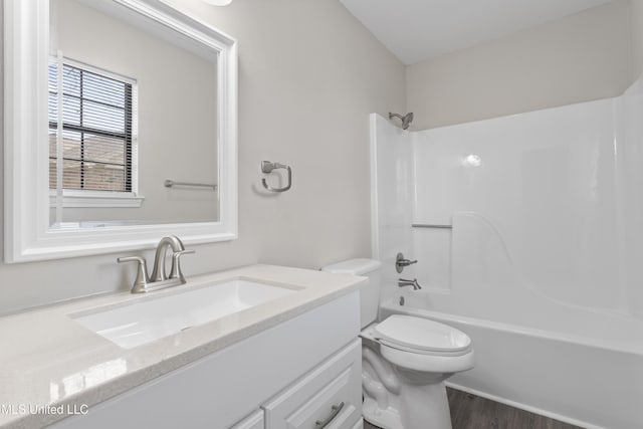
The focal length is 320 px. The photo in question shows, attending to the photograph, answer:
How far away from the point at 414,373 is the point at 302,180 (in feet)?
3.62

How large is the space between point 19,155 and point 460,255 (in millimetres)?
2610

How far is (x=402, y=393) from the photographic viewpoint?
5.37ft

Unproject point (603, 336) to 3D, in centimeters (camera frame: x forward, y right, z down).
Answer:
(197, 176, 76)

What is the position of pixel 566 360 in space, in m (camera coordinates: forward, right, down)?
(1.68, 1.31, 0.78)

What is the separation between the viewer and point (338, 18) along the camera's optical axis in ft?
6.57

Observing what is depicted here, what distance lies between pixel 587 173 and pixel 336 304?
2.21 meters

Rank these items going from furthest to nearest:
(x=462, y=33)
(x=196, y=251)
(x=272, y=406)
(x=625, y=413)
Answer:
(x=462, y=33) > (x=625, y=413) > (x=196, y=251) > (x=272, y=406)

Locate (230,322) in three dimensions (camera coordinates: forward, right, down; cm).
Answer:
(68, -20, 23)

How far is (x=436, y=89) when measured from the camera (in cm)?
285

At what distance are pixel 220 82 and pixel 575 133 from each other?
235cm

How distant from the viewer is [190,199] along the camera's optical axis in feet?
3.80

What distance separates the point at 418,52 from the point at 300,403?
2859 millimetres

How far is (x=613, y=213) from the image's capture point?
6.79 ft

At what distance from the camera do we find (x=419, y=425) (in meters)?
1.54

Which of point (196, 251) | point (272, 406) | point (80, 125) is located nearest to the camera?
point (272, 406)

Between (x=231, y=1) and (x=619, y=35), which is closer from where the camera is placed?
(x=231, y=1)

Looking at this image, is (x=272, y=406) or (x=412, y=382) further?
(x=412, y=382)

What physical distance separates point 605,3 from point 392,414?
9.76 feet

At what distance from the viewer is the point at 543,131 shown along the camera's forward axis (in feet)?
7.51

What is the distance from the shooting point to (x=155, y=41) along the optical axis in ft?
3.53

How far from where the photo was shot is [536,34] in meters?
2.39
